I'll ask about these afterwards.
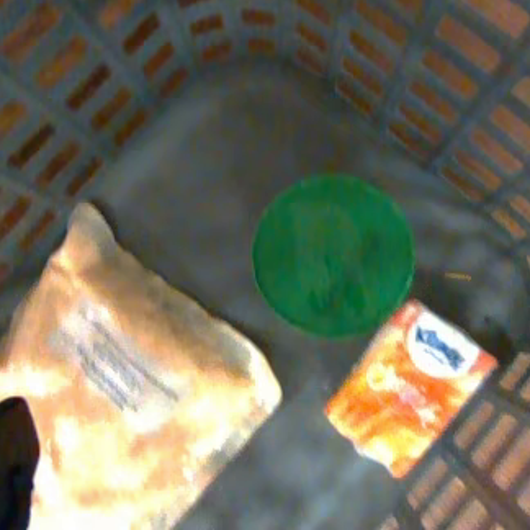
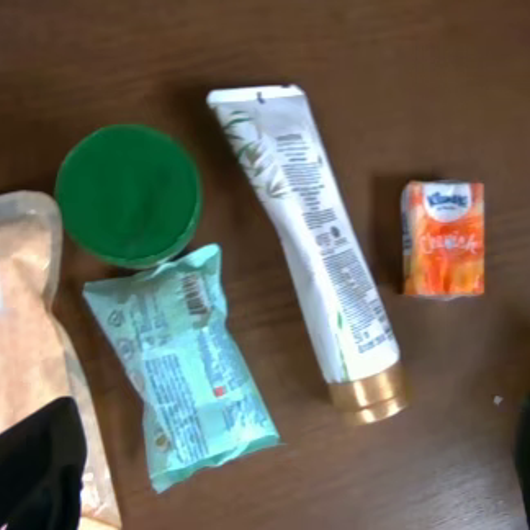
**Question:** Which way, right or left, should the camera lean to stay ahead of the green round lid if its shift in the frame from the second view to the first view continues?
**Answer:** right

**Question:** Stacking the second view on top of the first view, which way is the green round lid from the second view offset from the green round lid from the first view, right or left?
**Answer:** left

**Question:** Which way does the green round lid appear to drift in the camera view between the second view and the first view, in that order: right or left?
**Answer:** right

